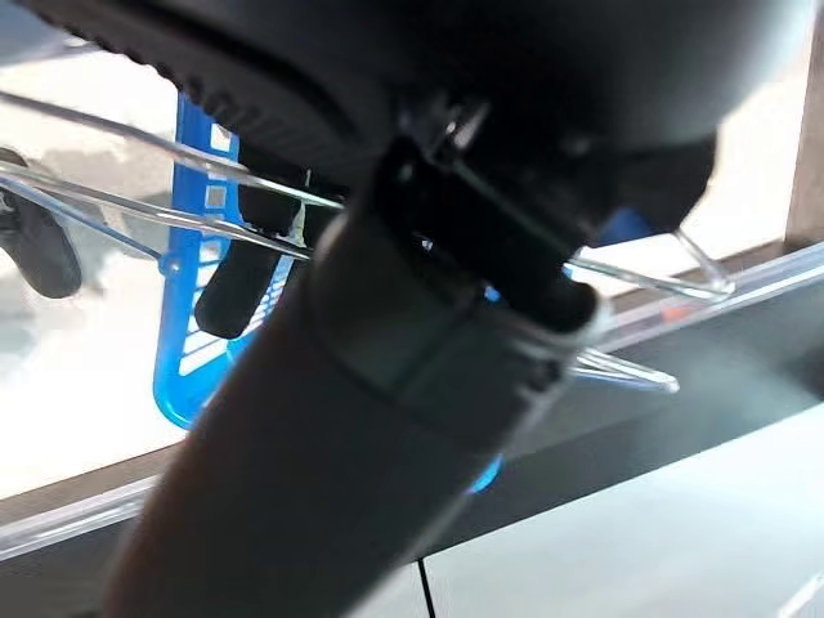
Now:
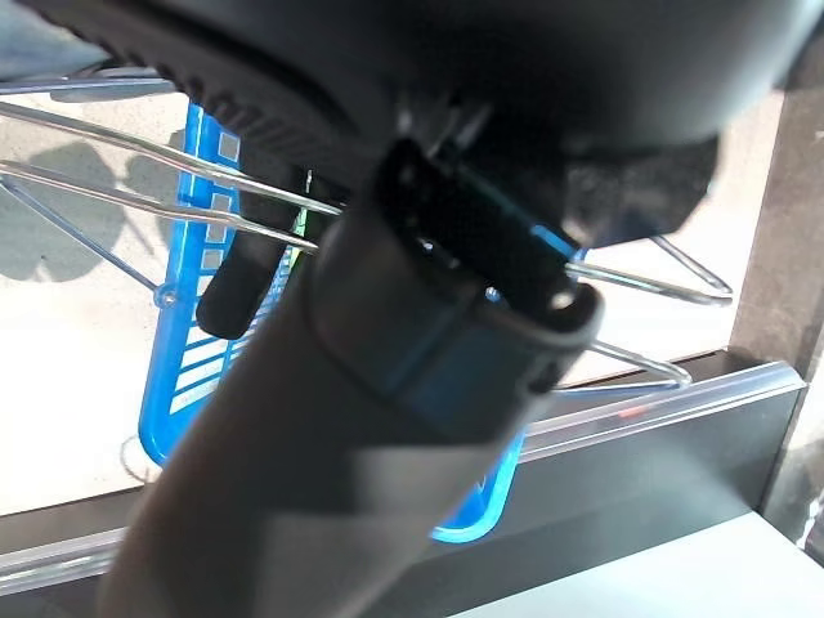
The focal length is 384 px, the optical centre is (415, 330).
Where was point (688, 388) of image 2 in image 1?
[741, 276]
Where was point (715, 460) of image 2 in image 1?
[775, 351]
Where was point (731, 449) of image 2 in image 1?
[793, 339]
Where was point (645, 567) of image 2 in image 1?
[706, 467]
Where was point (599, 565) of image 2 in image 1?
[656, 469]
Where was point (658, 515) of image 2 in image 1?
[716, 414]
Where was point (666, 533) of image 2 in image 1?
[726, 434]
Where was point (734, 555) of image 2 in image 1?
[802, 450]
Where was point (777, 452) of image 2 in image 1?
out of view
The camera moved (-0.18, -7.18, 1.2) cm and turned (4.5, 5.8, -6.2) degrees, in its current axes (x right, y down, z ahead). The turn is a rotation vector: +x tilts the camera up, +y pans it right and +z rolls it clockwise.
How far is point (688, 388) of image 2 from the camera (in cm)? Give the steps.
Match in image 1: (741, 276)
Lens distortion: small
Corrected for the turn = (741, 276) rotated by (-4.5, -5.8, 6.2) degrees = (680, 340)
Shift in y = 340 - 388 = -48 px
Pixels from centre = 340 - 330 = 10 px
Depth = (focal length × move down - pixels from centre × move ahead) / shift = (384 × (-7.18) - 10 × 1.2) / (-48) = (-2757.12 - 12) / (-48) = -2769.12 / (-48) = 57.7 cm
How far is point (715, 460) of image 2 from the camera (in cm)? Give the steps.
Match in image 1: (775, 351)
Lens distortion: small
Corrected for the turn = (775, 351) rotated by (-4.5, -5.8, 6.2) degrees = (706, 413)
Shift in y = 413 - 460 = -47 px
Pixels from centre = 413 - 330 = 83 px
Depth = (focal length × move down - pixels from centre × move ahead) / shift = (384 × (-7.18) - 83 × 1.2) / (-47) = (-2757.12 - 99.6) / (-47) = -2856.72 / (-47) = 60.8 cm
